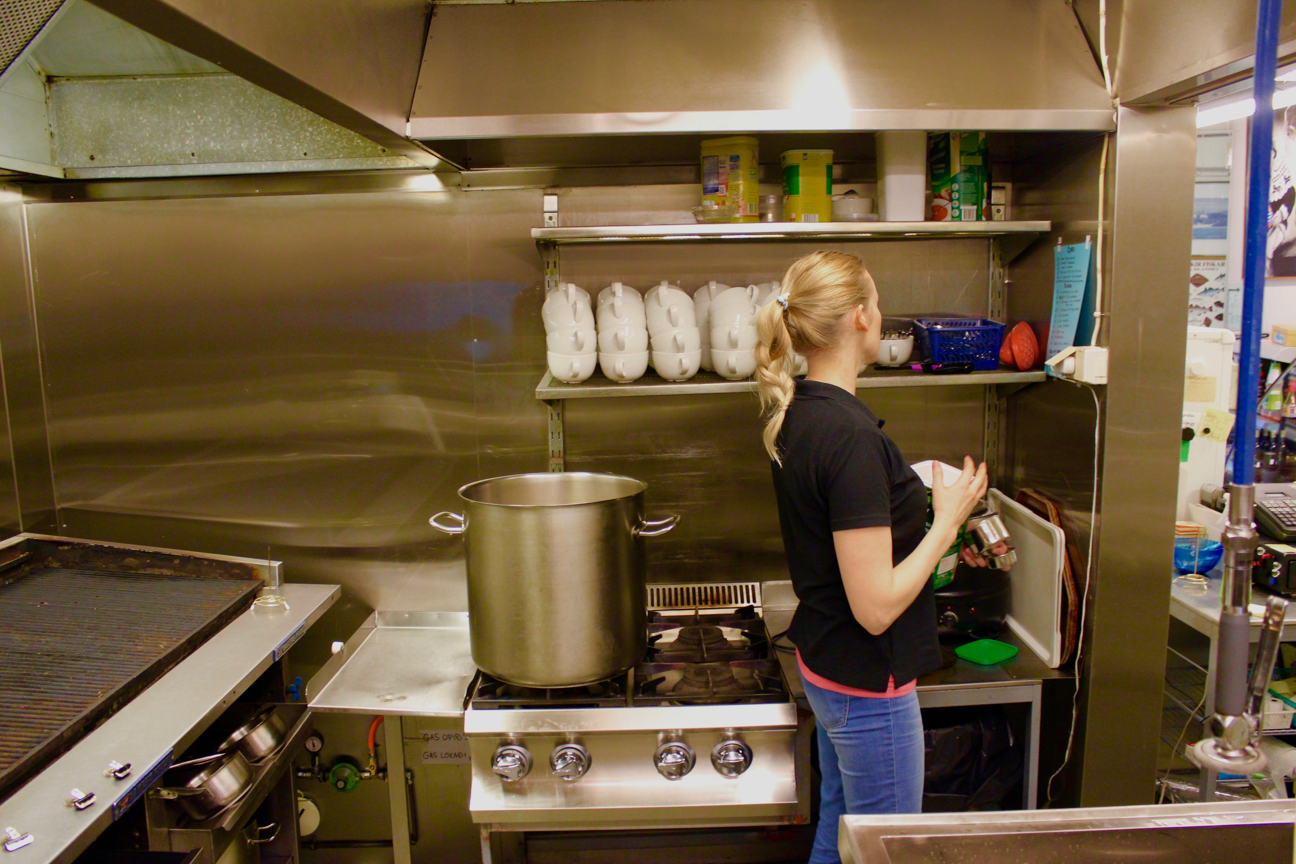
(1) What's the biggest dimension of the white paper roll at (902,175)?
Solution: 0.24m
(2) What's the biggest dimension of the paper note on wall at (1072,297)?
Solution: 0.28m
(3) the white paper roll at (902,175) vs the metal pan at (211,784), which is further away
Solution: the white paper roll
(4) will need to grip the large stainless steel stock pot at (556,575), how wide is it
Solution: 0.42m
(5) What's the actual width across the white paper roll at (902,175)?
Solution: 0.13m
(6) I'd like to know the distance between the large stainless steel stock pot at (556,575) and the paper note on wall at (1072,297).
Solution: 1.53m
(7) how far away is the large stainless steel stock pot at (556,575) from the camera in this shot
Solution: 2.37m
